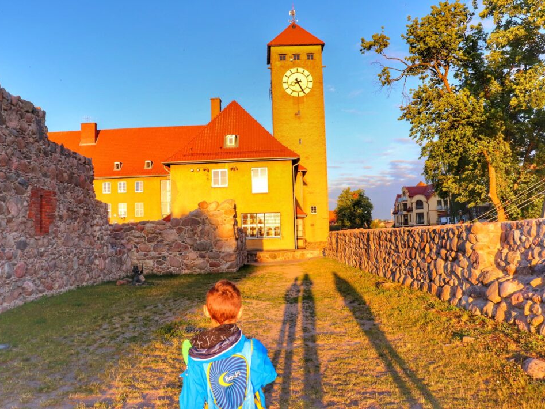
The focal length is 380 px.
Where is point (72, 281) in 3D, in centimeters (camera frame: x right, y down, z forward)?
(-571, 219, 1081)

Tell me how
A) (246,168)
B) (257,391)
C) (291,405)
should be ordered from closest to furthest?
(257,391) < (291,405) < (246,168)

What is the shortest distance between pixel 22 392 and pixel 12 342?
7.03ft

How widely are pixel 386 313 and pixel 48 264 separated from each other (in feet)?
27.0

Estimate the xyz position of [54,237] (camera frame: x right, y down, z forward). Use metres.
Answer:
(-5.78, 0.88, 10.04)

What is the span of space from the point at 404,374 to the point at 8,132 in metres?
9.01

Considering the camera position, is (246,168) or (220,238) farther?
(246,168)

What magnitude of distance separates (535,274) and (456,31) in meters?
16.5

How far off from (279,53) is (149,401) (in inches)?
1393

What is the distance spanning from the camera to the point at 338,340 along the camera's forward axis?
570 centimetres

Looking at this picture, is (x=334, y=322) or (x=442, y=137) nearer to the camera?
(x=334, y=322)

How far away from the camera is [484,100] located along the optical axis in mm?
17803

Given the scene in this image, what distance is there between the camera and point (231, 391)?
2280 mm

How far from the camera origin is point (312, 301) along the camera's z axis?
8.79m

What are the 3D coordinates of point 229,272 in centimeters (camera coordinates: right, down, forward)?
(-176, 276, 1552)

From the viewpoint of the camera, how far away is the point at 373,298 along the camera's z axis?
854cm

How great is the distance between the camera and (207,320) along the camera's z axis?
7.18 m

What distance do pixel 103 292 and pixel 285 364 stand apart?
7461mm

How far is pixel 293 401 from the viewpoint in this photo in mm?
3706

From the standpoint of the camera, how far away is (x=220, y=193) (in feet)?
83.2

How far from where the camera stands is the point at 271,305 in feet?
28.1

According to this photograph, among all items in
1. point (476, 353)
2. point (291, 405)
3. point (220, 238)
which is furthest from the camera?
point (220, 238)

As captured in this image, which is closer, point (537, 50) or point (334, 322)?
point (334, 322)
